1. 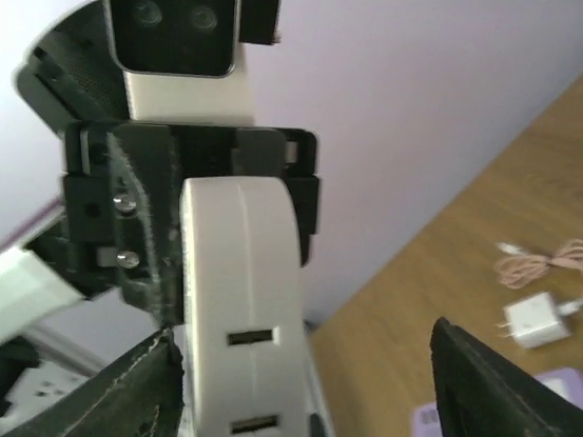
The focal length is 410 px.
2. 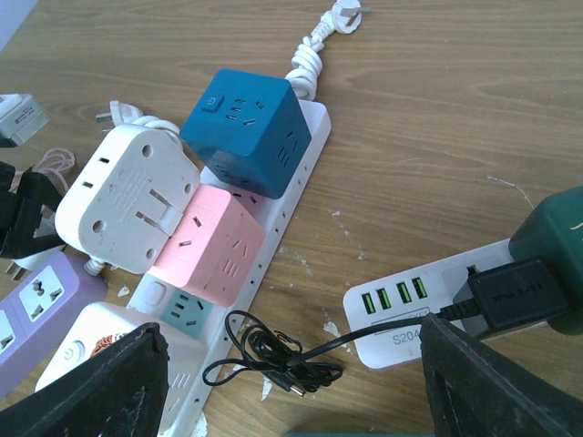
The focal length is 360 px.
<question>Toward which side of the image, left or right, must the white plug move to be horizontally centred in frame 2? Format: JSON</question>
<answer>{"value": "right"}</answer>
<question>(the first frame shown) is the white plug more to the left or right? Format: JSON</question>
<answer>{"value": "right"}</answer>
